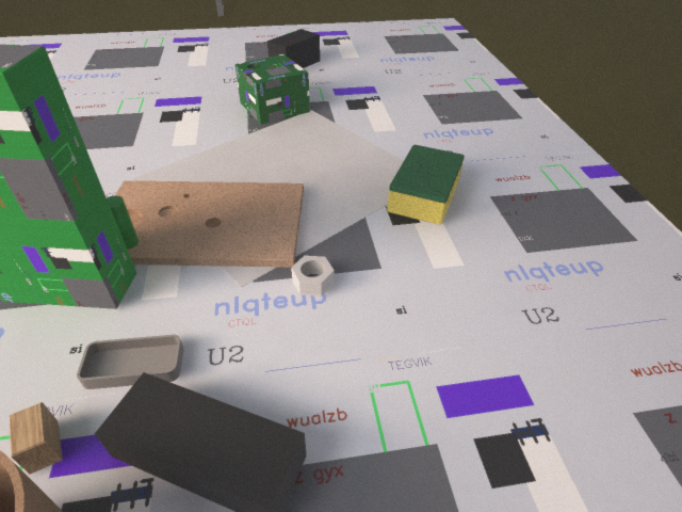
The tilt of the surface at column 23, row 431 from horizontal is 0°.
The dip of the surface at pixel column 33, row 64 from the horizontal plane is 90°.
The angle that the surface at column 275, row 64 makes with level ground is 0°.
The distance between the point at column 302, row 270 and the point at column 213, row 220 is 119mm.
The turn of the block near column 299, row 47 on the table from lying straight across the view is 49°.
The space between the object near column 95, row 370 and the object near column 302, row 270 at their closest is 103mm.
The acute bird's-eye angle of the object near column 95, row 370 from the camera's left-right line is 7°.
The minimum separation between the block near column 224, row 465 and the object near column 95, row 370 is 11mm.
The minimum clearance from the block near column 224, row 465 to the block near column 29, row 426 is 30mm.
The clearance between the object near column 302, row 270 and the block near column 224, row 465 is 126mm.
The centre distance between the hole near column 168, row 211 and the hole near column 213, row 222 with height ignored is 52mm.
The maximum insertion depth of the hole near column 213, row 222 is 7mm.
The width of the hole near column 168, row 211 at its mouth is 19mm.
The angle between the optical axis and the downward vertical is 47°.
